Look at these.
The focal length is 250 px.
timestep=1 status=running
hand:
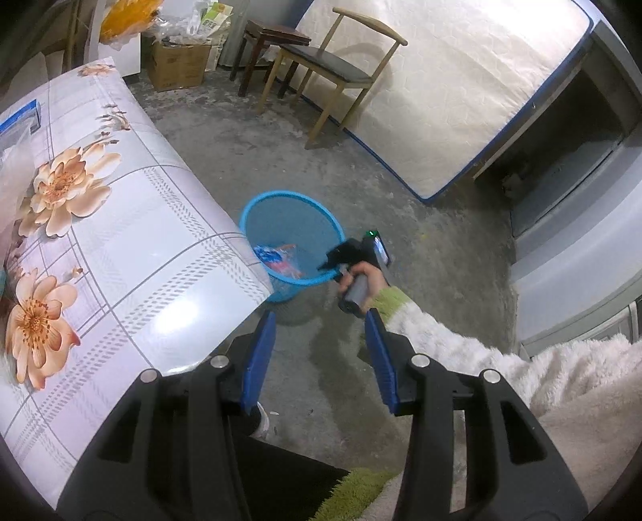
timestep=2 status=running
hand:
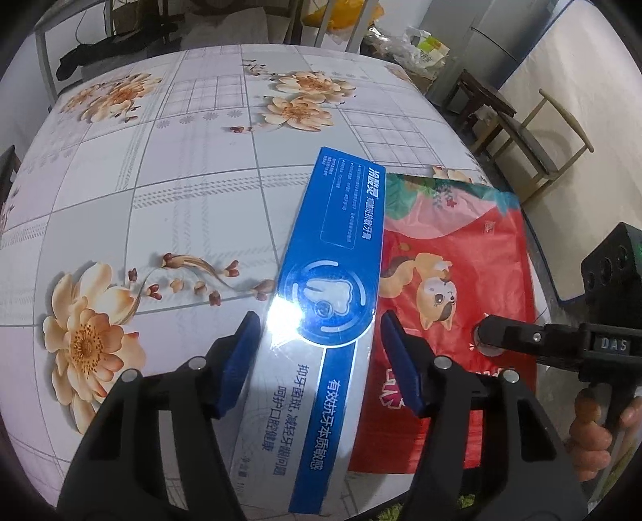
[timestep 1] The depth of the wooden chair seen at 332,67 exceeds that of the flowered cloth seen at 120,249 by 70.1 cm.
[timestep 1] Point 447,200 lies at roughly 155.9 cm from the camera.
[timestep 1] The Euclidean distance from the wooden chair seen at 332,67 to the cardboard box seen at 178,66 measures 85.2 cm.
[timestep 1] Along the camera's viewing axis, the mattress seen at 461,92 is 91.6 cm out.
